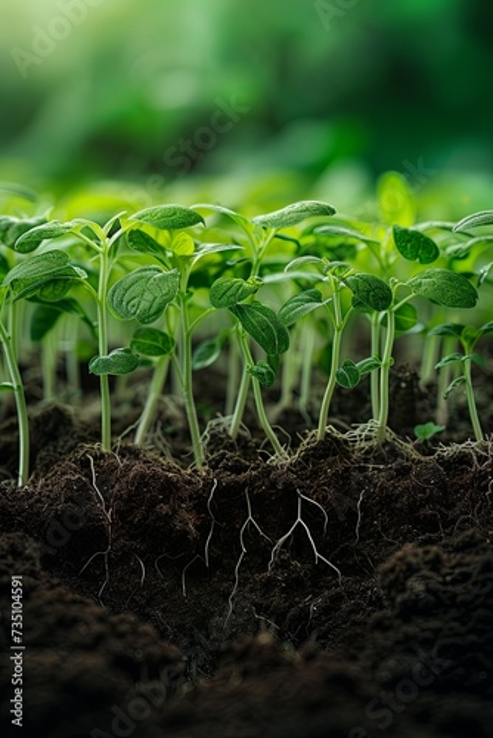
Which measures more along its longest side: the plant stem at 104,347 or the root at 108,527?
The plant stem.
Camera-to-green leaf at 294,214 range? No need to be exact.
Approx. 43cm.
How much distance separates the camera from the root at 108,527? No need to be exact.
Approx. 43cm.
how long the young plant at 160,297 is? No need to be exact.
Approx. 9cm.
